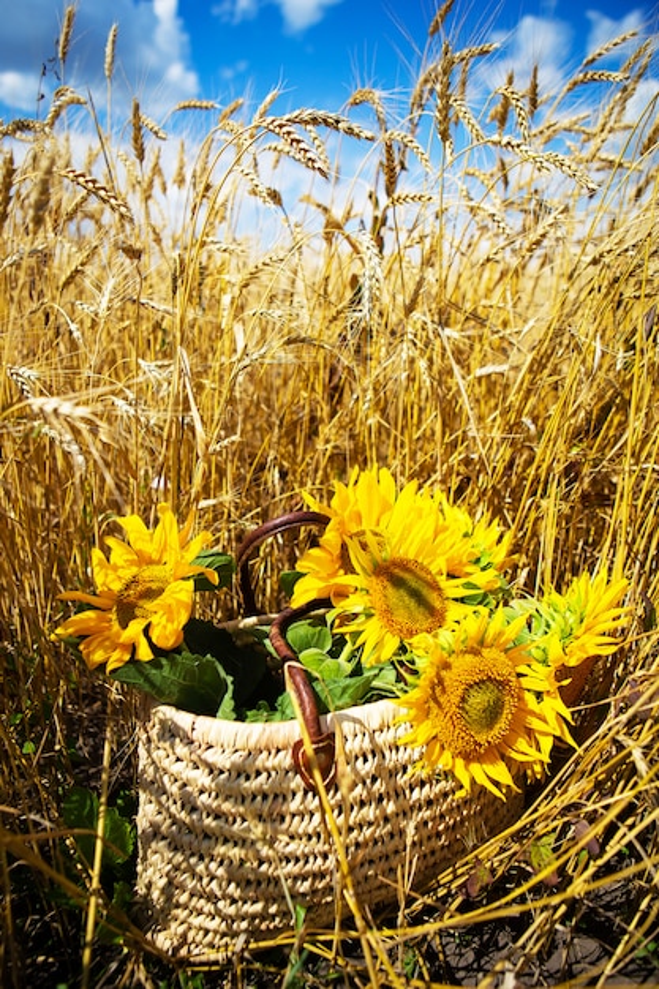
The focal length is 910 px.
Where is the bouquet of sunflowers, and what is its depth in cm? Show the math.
Pixel: (357, 629)
Endpoints: (64, 596), (609, 653)
Size in the image = √((609 − 64)² + (653 − 596)²) = 548 px
Actual size ≈ 55.8 cm
Depth = focal length × actual size ÷ size in the image = 910 × 55.8 ÷ 548 = 92.7 cm
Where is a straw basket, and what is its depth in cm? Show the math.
Pixel: (280, 816)
Endpoints: (141, 847), (520, 797)
Size in the image = √((520 − 141)² + (847 − 797)²) = 382 px
Actual size ≈ 36.8 cm
Depth = focal length × actual size ÷ size in the image = 910 × 36.8 ÷ 382 = 87.7 cm
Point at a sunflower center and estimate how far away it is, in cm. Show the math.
Pixel: (474, 702)
Endpoints: (454, 755), (492, 648)
Size in the image = √((492 − 454)² + (755 − 648)²) = 114 px
Actual size ≈ 11.0 cm
Depth = focal length × actual size ÷ size in the image = 910 × 11.0 ÷ 114 = 87.8 cm
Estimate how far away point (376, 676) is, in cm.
94.6
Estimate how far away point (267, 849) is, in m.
0.86
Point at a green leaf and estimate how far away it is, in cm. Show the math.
Pixel: (179, 680)
Endpoints: (112, 670), (228, 689)
Size in the image = √((228 − 112)² + (689 − 670)²) = 118 px
Actual size ≈ 11.5 cm
Depth = focal length × actual size ÷ size in the image = 910 × 11.5 ÷ 118 = 88.7 cm
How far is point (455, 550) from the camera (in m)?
0.96
